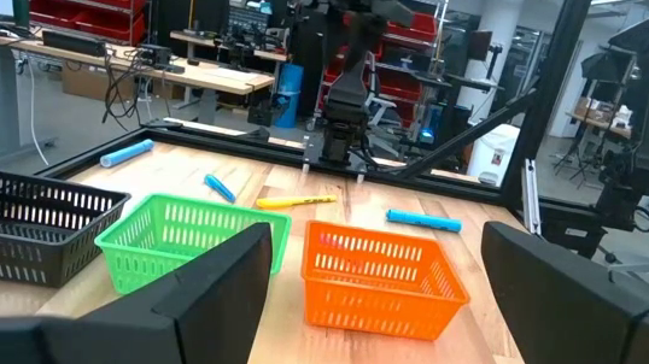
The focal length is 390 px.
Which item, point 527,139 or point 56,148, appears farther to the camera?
point 56,148

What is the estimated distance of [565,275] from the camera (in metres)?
0.071

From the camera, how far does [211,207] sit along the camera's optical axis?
0.429 metres

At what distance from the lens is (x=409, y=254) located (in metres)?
0.443

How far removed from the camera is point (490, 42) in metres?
3.800

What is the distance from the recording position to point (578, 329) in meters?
0.068

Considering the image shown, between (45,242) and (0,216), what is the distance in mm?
152

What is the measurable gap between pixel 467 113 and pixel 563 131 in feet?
3.710

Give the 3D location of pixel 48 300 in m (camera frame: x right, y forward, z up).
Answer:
(-0.226, 0.333, -0.098)

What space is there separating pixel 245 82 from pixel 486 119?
1.550 m

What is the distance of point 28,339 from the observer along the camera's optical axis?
3.6 centimetres

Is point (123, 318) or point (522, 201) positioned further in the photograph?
point (522, 201)

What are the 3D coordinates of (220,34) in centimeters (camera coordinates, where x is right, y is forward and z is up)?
(-94.6, 357.9, 134.8)

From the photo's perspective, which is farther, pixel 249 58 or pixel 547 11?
pixel 547 11

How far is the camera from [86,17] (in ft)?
11.991

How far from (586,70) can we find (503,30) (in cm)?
94.4

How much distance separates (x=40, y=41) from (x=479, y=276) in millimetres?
2396

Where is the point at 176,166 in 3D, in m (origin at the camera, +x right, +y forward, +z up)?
(-0.243, 0.657, 0.025)

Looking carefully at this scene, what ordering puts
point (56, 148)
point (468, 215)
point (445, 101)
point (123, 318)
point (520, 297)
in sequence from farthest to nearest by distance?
point (445, 101) → point (56, 148) → point (468, 215) → point (520, 297) → point (123, 318)

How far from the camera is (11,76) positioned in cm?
240.6

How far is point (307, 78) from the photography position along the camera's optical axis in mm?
3689

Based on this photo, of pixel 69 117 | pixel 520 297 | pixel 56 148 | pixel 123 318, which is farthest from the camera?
pixel 69 117
